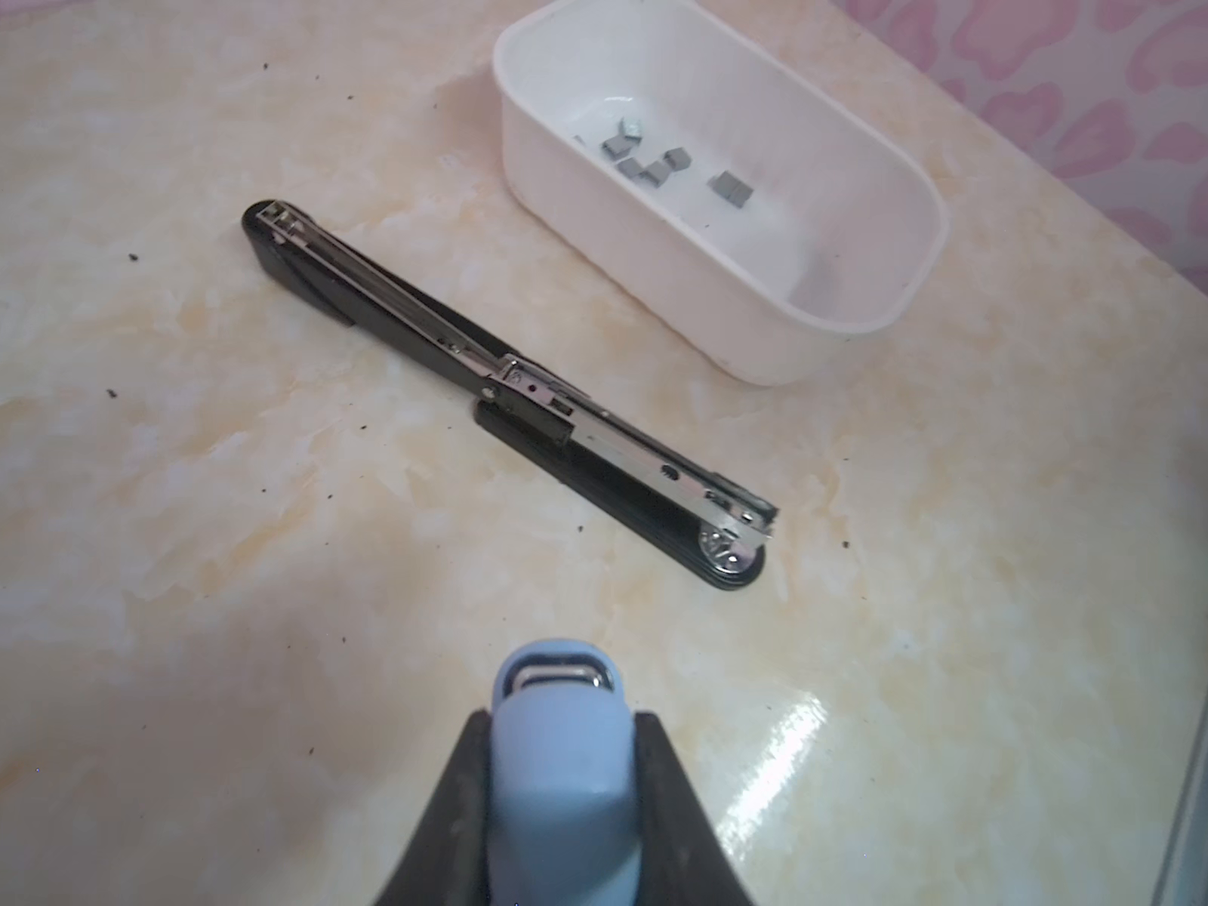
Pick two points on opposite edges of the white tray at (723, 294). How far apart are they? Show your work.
True size ≈ 16.5 cm
Edges: (615, 279), (787, 69)
Apparent size = √((787 − 615)² + (279 − 69)²) = 271 px
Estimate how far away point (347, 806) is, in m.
0.179
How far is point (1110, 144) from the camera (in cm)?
45.9
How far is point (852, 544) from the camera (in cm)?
26.0
